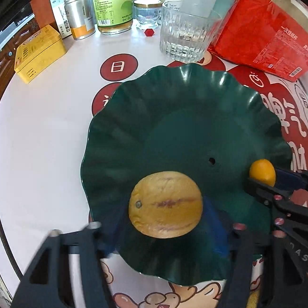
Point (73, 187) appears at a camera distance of 13 centimeters.
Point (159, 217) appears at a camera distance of 8 centimeters.
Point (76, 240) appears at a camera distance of 7 centimeters.
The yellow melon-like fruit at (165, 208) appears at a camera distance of 8 centimeters.
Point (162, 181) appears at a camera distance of 9 centimeters.
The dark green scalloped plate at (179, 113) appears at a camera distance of 15 centimeters.
